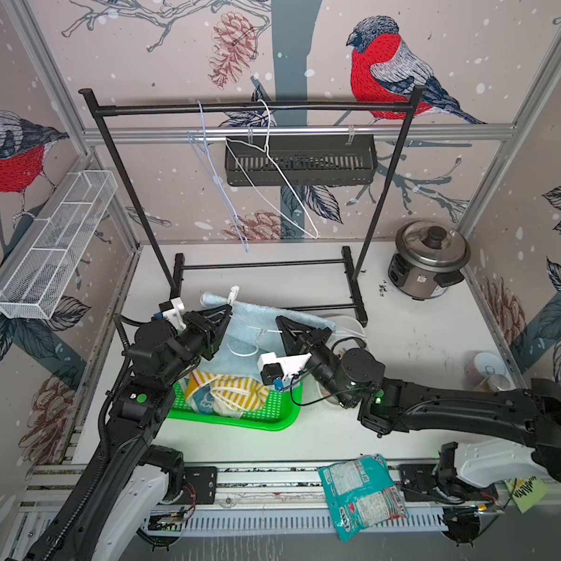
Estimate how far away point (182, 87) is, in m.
0.884
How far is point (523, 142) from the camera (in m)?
0.943
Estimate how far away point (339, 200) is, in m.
1.165
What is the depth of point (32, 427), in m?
0.779
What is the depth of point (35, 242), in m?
0.738
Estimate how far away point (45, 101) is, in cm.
84.6
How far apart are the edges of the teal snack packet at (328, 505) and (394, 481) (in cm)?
14.8
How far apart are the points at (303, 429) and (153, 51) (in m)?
0.990
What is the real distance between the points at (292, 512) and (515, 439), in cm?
48.7
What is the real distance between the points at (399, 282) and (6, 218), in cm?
100.4
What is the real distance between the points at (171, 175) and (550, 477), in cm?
110.6
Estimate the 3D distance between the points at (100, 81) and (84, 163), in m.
0.222
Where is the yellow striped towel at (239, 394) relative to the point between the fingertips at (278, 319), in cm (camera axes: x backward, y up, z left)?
-13.4, -20.2, 9.5
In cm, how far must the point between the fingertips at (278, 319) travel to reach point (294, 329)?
3.8
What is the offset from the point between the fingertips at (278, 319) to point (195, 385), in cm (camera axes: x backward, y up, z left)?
-12.7, -17.7, 19.9
